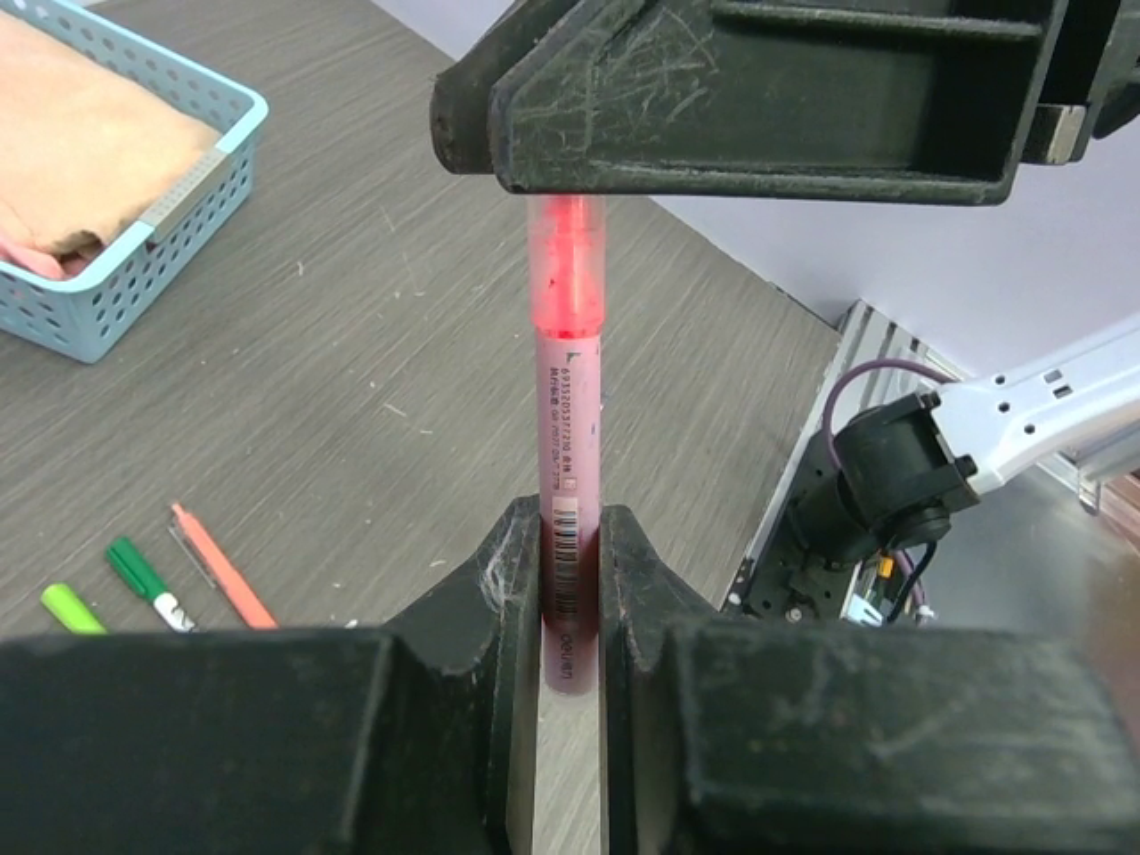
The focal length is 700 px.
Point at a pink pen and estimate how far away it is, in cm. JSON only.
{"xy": [567, 223], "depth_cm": 10.3}
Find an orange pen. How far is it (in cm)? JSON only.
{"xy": [187, 529], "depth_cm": 38.8}
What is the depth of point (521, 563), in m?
0.106
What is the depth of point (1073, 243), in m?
0.611
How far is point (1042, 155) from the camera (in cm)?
11.1
